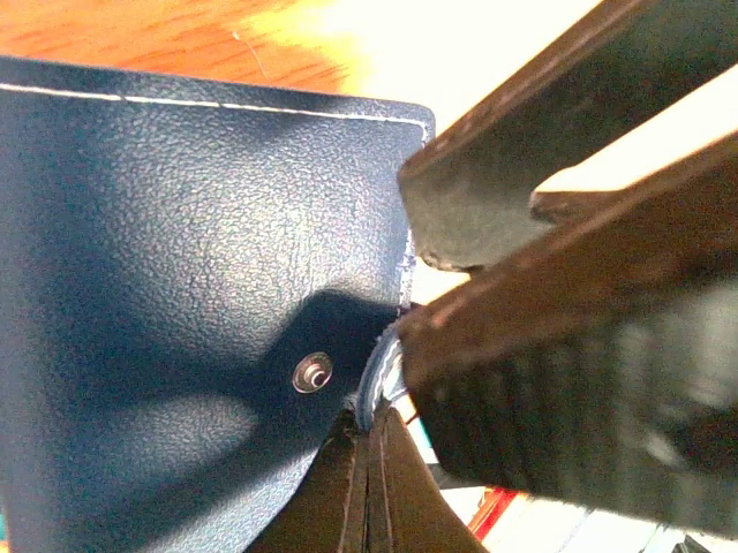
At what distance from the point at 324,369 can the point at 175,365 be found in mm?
34

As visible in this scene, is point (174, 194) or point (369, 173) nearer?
point (174, 194)

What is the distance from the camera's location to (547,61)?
44 mm

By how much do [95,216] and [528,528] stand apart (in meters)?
0.29

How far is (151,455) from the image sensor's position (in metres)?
0.07

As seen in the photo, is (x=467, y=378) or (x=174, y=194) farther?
(x=174, y=194)

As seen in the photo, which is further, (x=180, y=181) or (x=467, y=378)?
(x=180, y=181)

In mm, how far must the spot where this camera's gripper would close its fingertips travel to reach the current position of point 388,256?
38

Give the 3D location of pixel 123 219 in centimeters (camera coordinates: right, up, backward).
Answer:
(-3.3, 0.7, -6.2)

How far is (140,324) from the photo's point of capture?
0.07 metres

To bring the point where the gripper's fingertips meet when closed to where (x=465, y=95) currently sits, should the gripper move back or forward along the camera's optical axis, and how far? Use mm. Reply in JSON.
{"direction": "forward", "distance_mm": 22}

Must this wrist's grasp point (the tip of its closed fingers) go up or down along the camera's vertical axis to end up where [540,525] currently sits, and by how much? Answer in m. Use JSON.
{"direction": "down", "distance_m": 0.123}

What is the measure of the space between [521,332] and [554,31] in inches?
5.37

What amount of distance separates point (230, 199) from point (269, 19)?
0.118 feet

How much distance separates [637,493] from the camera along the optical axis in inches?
1.24

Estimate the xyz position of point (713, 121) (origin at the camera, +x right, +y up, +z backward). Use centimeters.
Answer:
(17.8, 7.7, -22.8)

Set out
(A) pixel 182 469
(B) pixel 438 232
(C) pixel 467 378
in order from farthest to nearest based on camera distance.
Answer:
1. (A) pixel 182 469
2. (B) pixel 438 232
3. (C) pixel 467 378

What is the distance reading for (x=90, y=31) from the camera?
6.7 cm

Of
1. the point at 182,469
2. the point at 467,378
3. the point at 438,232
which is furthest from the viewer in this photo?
the point at 182,469

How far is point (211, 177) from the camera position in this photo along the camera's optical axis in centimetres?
6.9

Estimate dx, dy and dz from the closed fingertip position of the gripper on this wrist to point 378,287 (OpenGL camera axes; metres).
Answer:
(0.002, 0.031, -0.007)

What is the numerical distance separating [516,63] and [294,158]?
82 millimetres

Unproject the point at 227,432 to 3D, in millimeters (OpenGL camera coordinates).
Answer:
(-25, -29, -82)

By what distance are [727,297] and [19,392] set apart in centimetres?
7.9

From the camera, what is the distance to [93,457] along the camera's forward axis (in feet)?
0.22

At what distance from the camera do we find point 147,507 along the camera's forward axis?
7.6 centimetres

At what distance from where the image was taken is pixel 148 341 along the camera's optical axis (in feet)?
0.22
